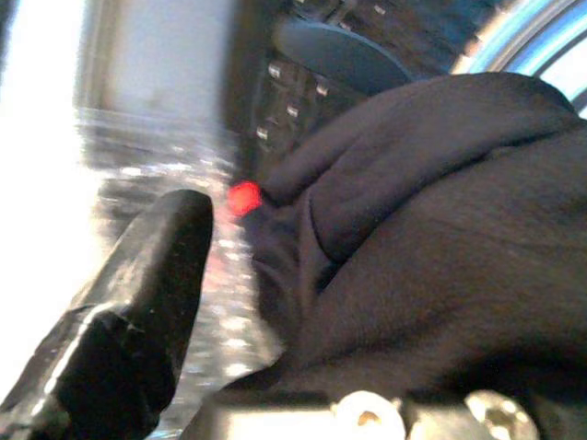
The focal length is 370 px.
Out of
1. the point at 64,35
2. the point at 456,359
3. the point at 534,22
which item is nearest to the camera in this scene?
the point at 456,359

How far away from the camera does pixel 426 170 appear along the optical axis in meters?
0.07

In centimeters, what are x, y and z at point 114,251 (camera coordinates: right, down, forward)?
(-3.3, 0.6, 7.0)

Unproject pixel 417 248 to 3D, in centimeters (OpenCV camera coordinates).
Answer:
(2.2, 0.5, 6.7)

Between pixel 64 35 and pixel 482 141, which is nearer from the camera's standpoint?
pixel 482 141

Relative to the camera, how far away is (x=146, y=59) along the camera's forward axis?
0.19 m

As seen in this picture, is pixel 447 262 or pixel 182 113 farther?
pixel 182 113

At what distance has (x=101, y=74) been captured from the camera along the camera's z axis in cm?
18.2

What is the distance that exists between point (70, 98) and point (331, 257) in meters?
0.15

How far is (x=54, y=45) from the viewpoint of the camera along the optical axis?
173 mm

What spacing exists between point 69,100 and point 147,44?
4.9 cm

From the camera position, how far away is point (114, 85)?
18.8 cm

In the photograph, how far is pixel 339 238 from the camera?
0.09 m

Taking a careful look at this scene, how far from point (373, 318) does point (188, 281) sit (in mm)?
36

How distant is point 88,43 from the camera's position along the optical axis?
0.575 feet

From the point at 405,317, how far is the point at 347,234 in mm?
32

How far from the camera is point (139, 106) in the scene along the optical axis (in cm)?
19.8

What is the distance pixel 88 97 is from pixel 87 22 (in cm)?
3.3

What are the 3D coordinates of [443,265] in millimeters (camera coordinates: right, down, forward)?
(25, 8, 62)

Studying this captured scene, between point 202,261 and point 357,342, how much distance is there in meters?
0.04

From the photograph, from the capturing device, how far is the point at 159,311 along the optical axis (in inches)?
2.47

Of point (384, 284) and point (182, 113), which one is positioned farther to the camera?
point (182, 113)

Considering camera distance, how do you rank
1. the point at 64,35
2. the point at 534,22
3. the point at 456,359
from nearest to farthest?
the point at 456,359
the point at 64,35
the point at 534,22
